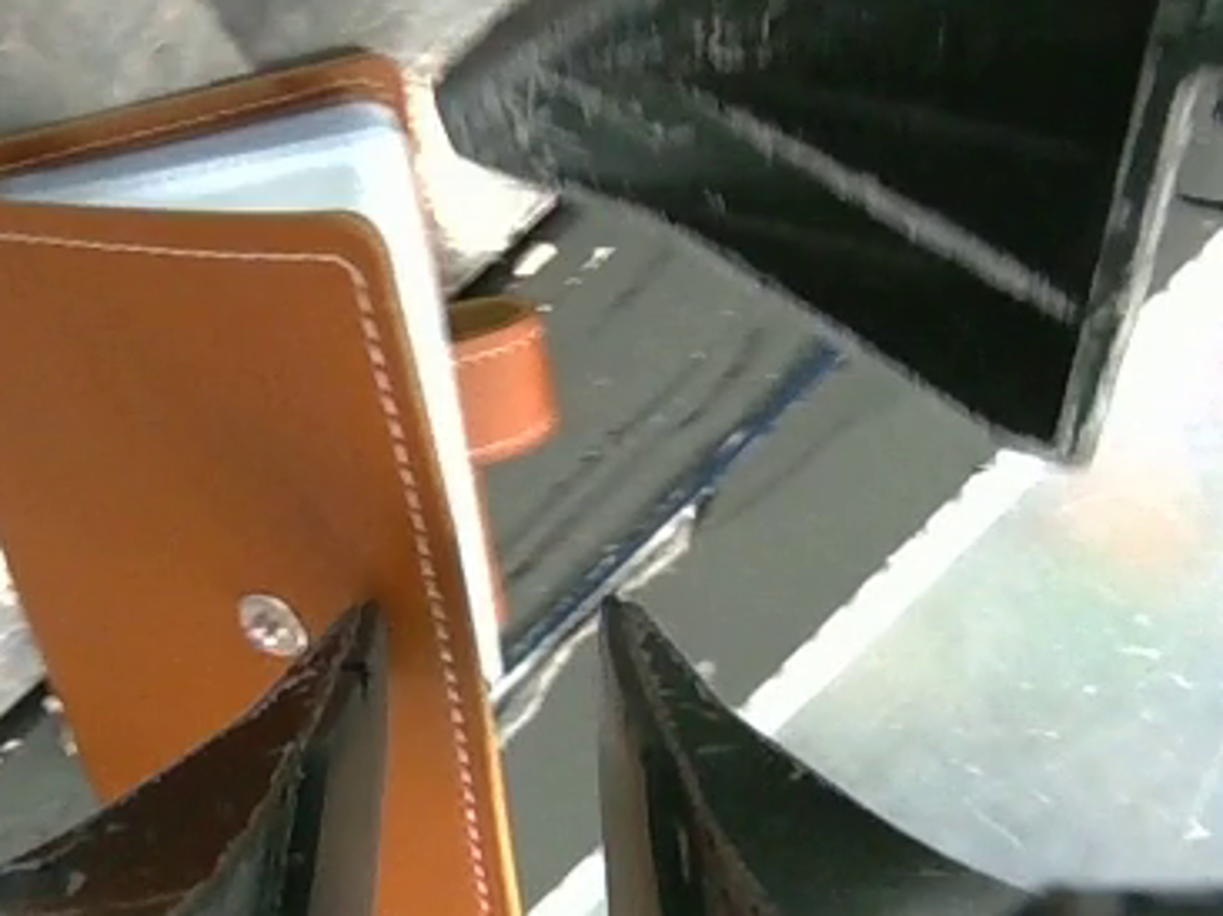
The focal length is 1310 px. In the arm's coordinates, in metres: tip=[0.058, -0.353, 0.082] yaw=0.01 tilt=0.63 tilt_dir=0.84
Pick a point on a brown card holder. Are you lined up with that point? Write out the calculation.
Brown card holder: pixel (178, 392)
Going straight down, the gripper lands at: (489, 637)
Gap right in the image ≈ -0.027 m
Gap up in the image ≈ 0.025 m
Image right, in the arm's axes = (cos(yaw), sin(yaw)) = (cos(0.01), sin(0.01)) = (1.000, 0.010)
Image up, in the arm's axes = (-sin(yaw), cos(yaw)) = (-0.010, 1.000)
Move = gap right × image right + gap up × image up = -0.027 × (1.000, 0.010) + 0.025 × (-0.010, 1.000) = (-0.027, 0.025) m
New position = tip + move = (0.058, -0.353) + (-0.027, 0.025) = (0.031, -0.328) m
Length of the move = √((-0.027)² + 0.025²) = 0.037 m
Lined up (within 0.02 m)? 0.037 ≥ 0.02, so no
